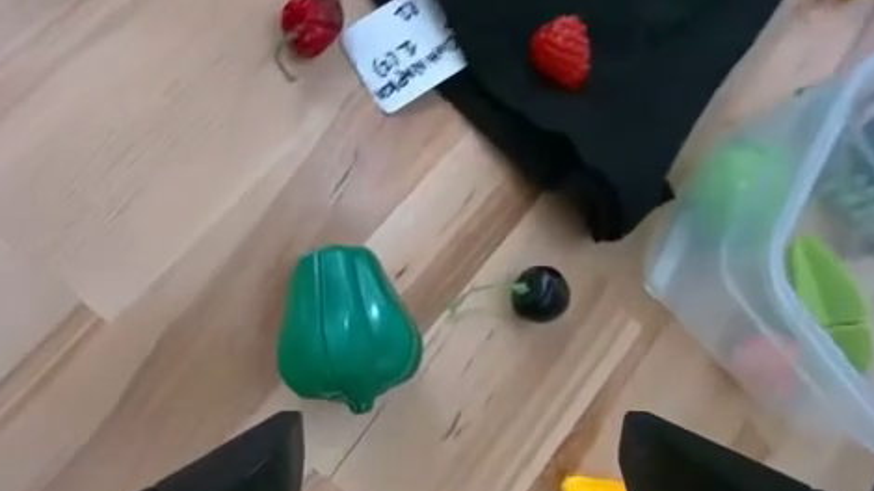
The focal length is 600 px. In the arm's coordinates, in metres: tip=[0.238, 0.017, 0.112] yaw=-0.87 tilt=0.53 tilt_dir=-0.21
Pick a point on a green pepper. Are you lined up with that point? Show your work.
Green pepper: at (352, 345)
Where the gripper would land: (323, 387)
Offset right in the picture ≈ 0.008 m
Offset up in the picture ≈ 0.014 m
Picture right, in the arm's axes = (cos(yaw), sin(yaw)) = (cos(-0.87), sin(-0.87)) = (0.645, -0.764)
Picture up, in the arm's axes = (-sin(yaw), cos(yaw)) = (0.764, 0.645)
Move = offset right × picture right + offset up × picture up = 0.008 × (0.645, -0.764) + 0.014 × (0.764, 0.645) = (0.016, 0.003) m
Target = tip + move = (0.238, 0.017) + (0.016, 0.003) = (0.254, 0.020) m
Length of the move = √(0.016² + 0.003²) = 0.016 m
Lined up (within 0.02 m)? 0.016 < 0.02, so yes
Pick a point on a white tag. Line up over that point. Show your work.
White tag: at (398, 43)
Where the gripper would land: (323, 387)
Offset right in the picture ≈ 0.039 m
Offset up in the picture ≈ 0.131 m
Picture right, in the arm's axes = (cos(yaw), sin(yaw)) = (cos(-0.87), sin(-0.87)) = (0.645, -0.764)
Picture up, in the arm's axes = (-sin(yaw), cos(yaw)) = (0.764, 0.645)
Move = offset right × picture right + offset up × picture up = 0.039 × (0.645, -0.764) + 0.131 × (0.764, 0.645) = (0.125, 0.055) m
Target = tip + move = (0.238, 0.017) + (0.125, 0.055) = (0.363, 0.072) m
Length of the move = √(0.125² + 0.055²) = 0.137 m
Lined up before the move (within 0.02 m)? 0.137 ≥ 0.02, so no
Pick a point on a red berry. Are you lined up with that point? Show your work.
Red berry: at (558, 38)
Where the gripper would land: (323, 387)
Offset right in the picture ≈ 0.105 m
Offset up in the picture ≈ 0.139 m
Picture right, in the arm's axes = (cos(yaw), sin(yaw)) = (cos(-0.87), sin(-0.87)) = (0.645, -0.764)
Picture up, in the arm's axes = (-sin(yaw), cos(yaw)) = (0.764, 0.645)
Move = offset right × picture right + offset up × picture up = 0.105 × (0.645, -0.764) + 0.139 × (0.764, 0.645) = (0.174, 0.009) m
Target = tip + move = (0.238, 0.017) + (0.174, 0.009) = (0.412, 0.026) m
Length of the move = √(0.174² + 0.009²) = 0.174 m
Lined up (within 0.02 m)? 0.174 ≥ 0.02, so no
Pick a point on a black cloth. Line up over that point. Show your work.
Black cloth: at (592, 140)
Where the gripper would land: (323, 387)
Offset right in the picture ≈ 0.121 m
Offset up in the picture ≈ 0.099 m
Picture right, in the arm's axes = (cos(yaw), sin(yaw)) = (cos(-0.87), sin(-0.87)) = (0.645, -0.764)
Picture up, in the arm's axes = (-sin(yaw), cos(yaw)) = (0.764, 0.645)
Move = offset right × picture right + offset up × picture up = 0.121 × (0.645, -0.764) + 0.099 × (0.764, 0.645) = (0.154, -0.029) m
Target = tip + move = (0.238, 0.017) + (0.154, -0.029) = (0.392, -0.012) m
Length of the move = √(0.154² + (-0.029)²) = 0.157 m
Lined up before the move (within 0.02 m)? 0.157 ≥ 0.02, so no
